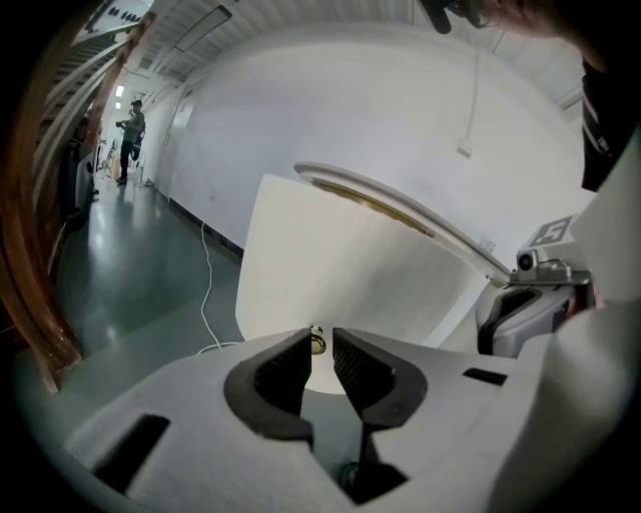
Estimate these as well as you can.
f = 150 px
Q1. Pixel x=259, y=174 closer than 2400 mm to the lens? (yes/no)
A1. yes

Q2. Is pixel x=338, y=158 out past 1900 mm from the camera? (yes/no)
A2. no

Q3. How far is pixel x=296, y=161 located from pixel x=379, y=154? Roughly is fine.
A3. 523 mm

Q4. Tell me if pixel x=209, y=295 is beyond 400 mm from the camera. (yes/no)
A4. yes

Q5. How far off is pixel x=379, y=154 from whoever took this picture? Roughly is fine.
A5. 740 mm

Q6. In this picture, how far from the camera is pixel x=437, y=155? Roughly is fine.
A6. 627 mm

